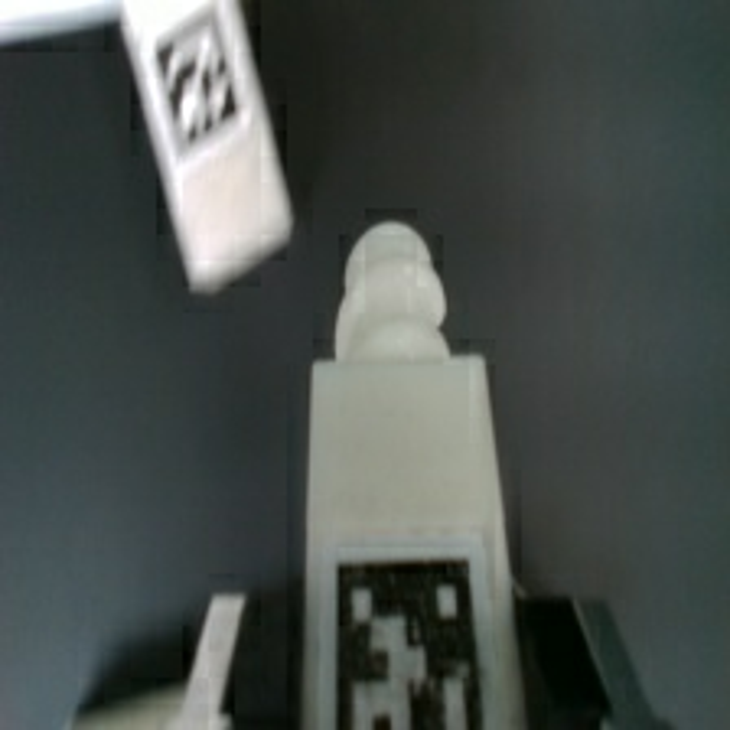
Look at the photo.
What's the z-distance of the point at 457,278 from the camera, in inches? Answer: 7.5 in.
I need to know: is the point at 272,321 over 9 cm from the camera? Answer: Yes.
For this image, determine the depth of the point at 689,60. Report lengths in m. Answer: 0.197 m.
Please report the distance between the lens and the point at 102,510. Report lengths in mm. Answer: 179 mm.
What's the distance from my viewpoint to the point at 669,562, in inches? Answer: 7.9 in.
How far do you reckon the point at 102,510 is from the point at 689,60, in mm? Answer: 235 mm.
